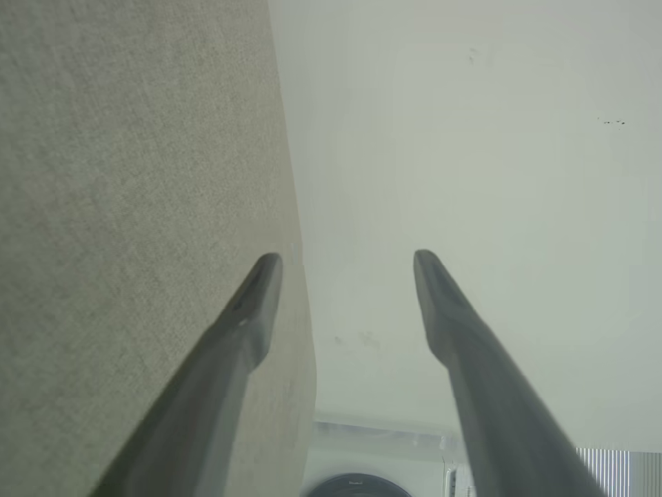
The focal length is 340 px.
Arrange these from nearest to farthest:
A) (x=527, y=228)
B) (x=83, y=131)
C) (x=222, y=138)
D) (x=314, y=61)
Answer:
(x=83, y=131)
(x=222, y=138)
(x=314, y=61)
(x=527, y=228)

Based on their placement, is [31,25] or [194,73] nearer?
[31,25]

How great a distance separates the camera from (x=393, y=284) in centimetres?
78.5

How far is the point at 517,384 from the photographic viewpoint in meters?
0.061

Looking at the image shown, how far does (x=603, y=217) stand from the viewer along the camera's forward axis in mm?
578

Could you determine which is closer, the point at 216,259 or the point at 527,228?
the point at 216,259

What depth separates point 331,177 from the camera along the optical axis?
0.650 m

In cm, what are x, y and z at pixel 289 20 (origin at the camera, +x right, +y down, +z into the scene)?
(-6.3, -34.9, 50.5)

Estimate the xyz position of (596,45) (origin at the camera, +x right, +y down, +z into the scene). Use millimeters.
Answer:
(390, -300, 438)

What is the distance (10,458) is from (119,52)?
0.154m

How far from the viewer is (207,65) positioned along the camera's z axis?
0.207 m

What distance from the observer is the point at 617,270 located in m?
0.630

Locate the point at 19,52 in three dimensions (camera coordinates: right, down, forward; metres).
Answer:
(-0.097, -0.061, 0.105)

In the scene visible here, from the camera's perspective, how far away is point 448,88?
20.38 inches

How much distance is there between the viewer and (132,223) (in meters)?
0.159

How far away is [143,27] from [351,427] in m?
1.053

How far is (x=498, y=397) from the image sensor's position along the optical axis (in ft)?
0.199

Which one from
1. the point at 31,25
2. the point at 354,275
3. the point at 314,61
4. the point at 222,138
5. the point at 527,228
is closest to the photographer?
the point at 31,25

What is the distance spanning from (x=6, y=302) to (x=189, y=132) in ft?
0.399

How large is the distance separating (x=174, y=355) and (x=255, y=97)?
21.1 centimetres

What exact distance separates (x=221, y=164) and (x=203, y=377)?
7.67 inches

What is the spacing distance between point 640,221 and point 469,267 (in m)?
0.327

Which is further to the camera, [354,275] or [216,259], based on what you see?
[354,275]
